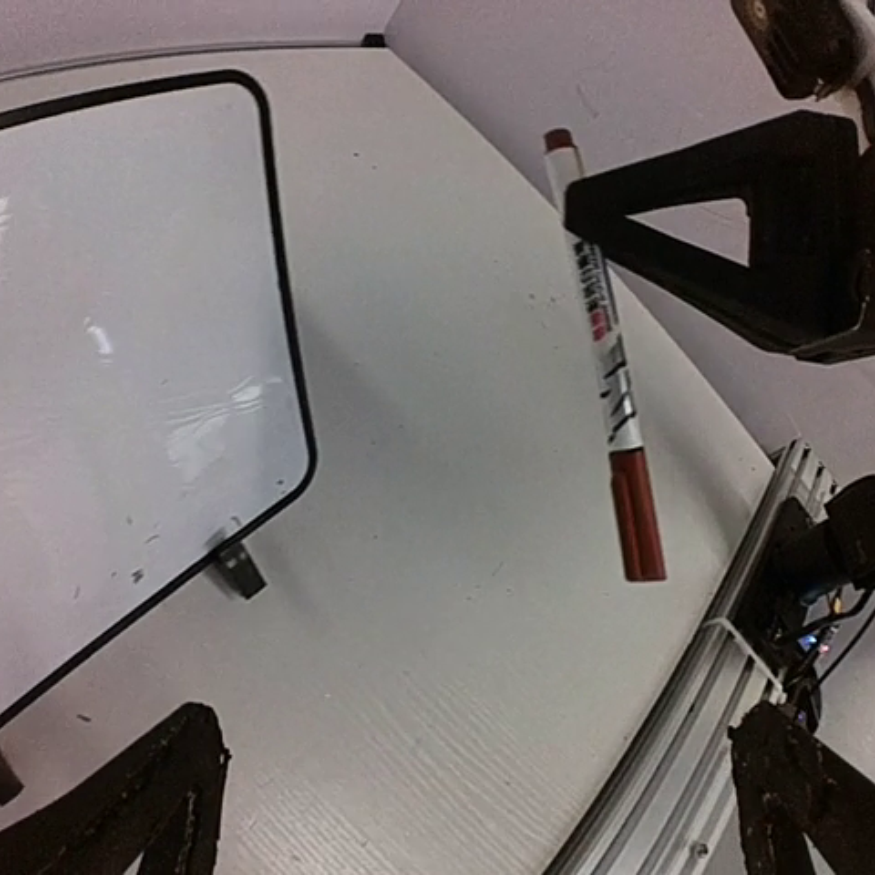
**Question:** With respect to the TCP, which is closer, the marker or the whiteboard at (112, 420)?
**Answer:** the marker

